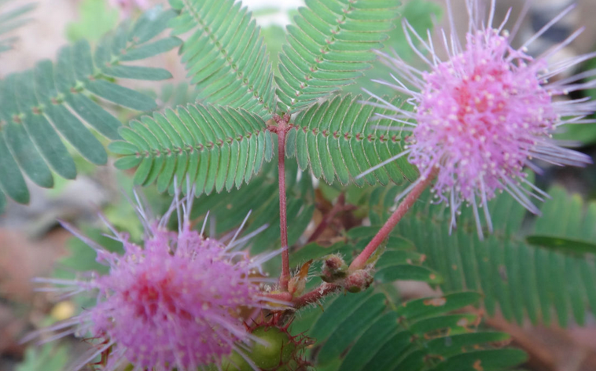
the fern-like leaflet at (x=196, y=148) length estimate: 23 mm
the fern-like leaflet at (x=196, y=148) depth from viewpoint: 81 mm
the fern-like leaflet at (x=196, y=148) width, estimated: 13 mm
depth to the plant stem at (x=283, y=198): 78 mm
lens-to-flower stalk at (x=391, y=222) distance: 71 mm
